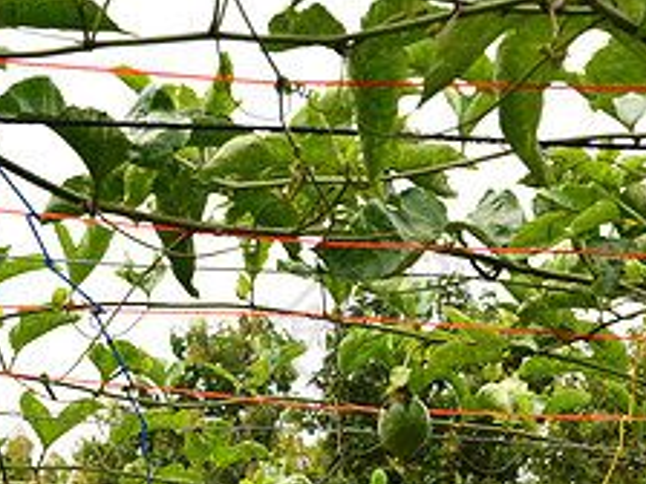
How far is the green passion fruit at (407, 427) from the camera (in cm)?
229.9
